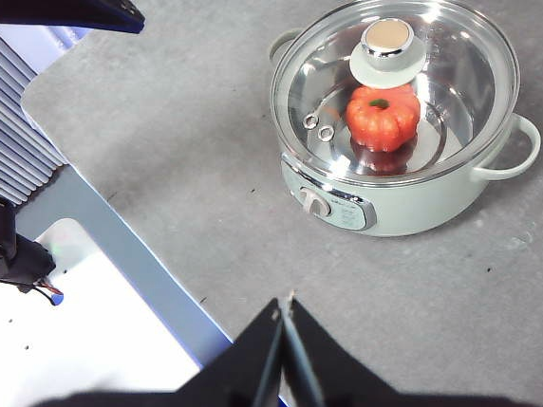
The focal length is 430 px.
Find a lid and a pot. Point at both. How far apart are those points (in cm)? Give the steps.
Lid: pixel (441, 46), depth: about 45.5 cm
Pot: pixel (464, 84), depth: about 46.7 cm
Offset across the image: about 4.7 cm
Depth offset = 46.7 - 45.5 = 1.2 cm
Distance = sqrt(offset across the image^2 + depth offset^2) = sqrt(4.7^2 + 1.2^2) = 4.9 cm
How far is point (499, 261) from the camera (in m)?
0.467
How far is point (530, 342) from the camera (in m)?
0.428
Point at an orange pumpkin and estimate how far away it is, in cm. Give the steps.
Position in the image: (383, 116)
Edge pixels: (347, 120), (419, 117)
Size in the image = sqrt((419 - 347)^2 + (120 - 117)^2) = 72 px
Real size: about 7.5 cm
Distance from the camera = focal length * real size / size in the image = 430 * 7.5 / 72 = 44.8 cm
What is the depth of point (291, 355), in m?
0.104
